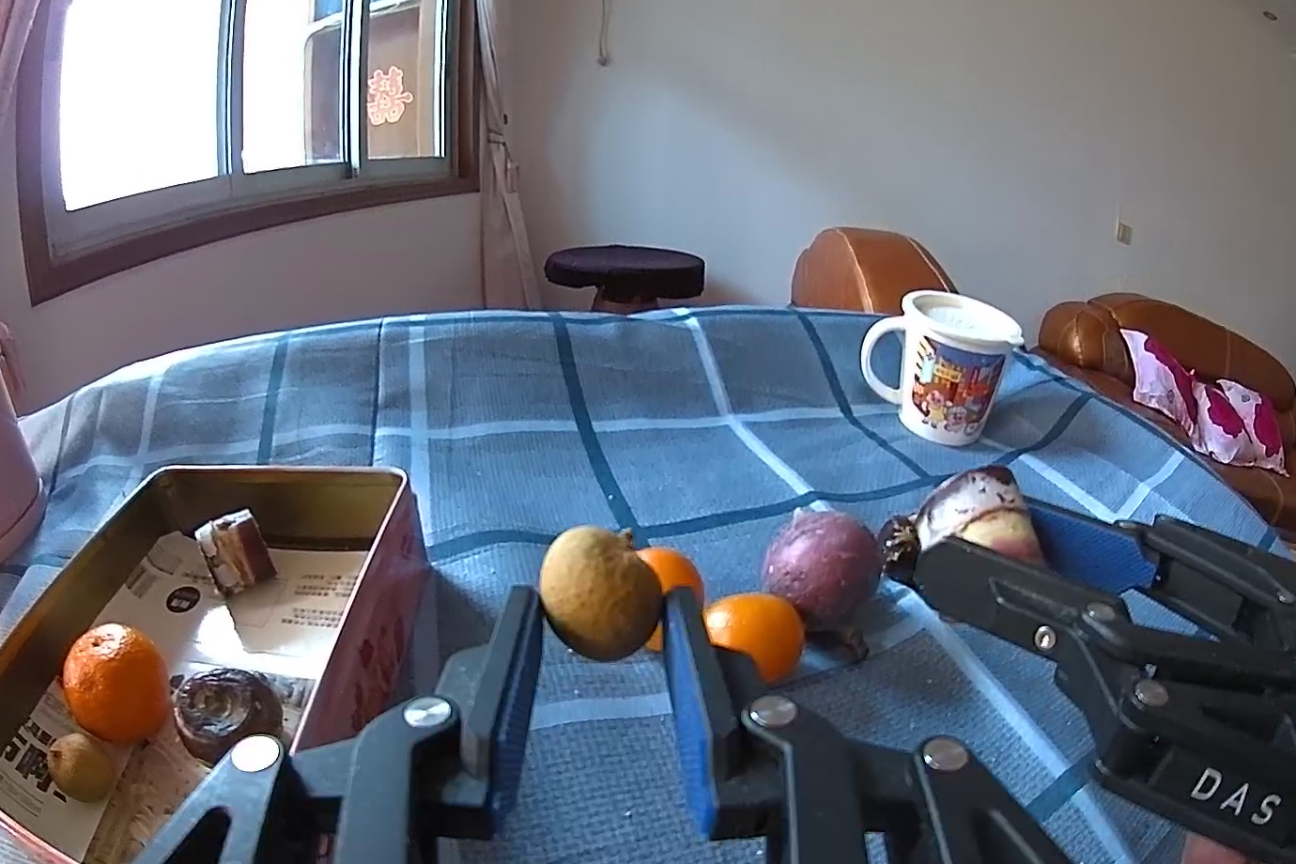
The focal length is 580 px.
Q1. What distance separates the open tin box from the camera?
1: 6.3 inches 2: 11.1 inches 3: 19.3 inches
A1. 1

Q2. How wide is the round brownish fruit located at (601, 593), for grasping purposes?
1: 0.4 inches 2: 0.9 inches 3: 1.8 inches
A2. 2

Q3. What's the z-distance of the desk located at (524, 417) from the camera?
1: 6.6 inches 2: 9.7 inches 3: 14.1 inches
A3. 3

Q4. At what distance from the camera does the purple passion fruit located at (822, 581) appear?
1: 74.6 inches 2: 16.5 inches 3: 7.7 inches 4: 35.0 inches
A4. 3

